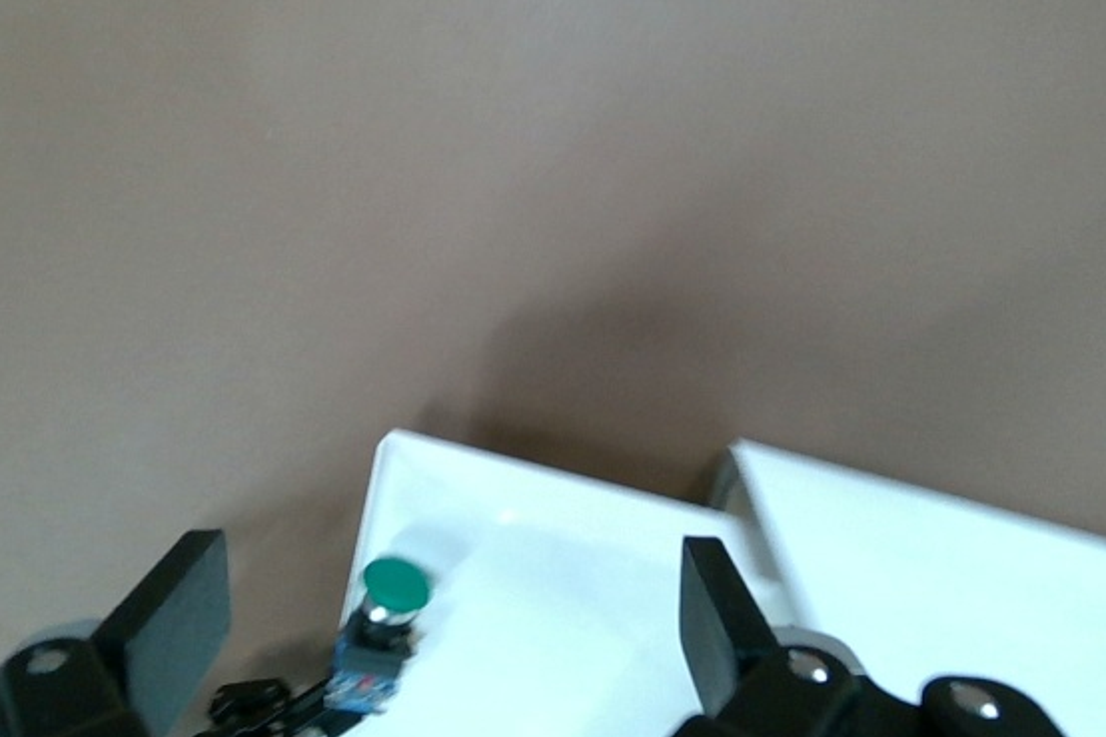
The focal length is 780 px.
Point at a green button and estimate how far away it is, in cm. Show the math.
Position in the image: (398, 586)
Endpoints: (366, 585), (428, 585)
Size in the image = 428 - 366 = 62 px
Physical size ≈ 3.2 cm
Depth = focal length × physical size / size in the image = 780 × 3.2 / 62 = 40.3 cm
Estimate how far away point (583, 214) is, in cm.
44.8
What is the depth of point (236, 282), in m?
0.478
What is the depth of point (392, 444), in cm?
41.6
